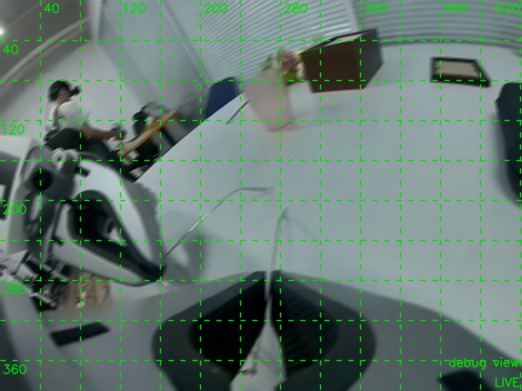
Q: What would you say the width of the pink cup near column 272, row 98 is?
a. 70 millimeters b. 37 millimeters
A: a.
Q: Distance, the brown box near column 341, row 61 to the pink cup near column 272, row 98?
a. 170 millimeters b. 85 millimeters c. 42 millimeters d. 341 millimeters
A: a.
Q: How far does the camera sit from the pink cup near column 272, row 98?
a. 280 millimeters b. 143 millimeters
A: a.
